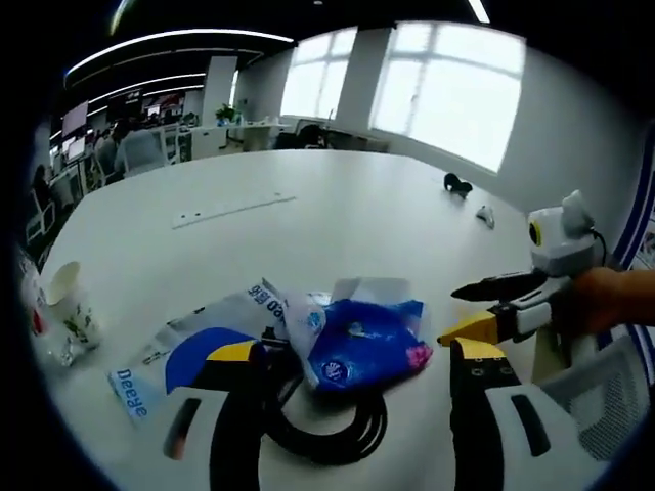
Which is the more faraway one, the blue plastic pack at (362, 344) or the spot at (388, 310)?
The spot at (388, 310).
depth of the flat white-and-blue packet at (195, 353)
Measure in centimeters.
14.3 cm.
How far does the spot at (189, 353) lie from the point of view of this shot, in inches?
5.5 in.
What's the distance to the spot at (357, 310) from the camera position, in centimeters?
18.2 cm.
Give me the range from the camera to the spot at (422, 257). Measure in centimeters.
38.3 cm.
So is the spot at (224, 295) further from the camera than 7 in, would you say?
Yes.
